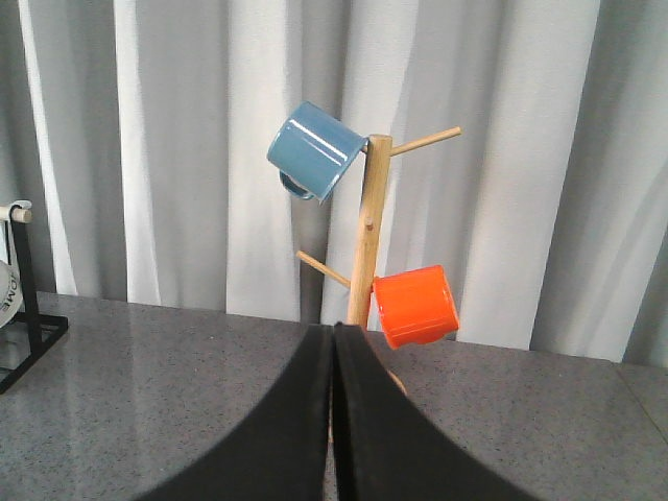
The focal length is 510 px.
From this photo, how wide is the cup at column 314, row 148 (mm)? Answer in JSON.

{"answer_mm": 69}

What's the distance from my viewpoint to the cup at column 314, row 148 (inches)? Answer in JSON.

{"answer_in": 17.5}

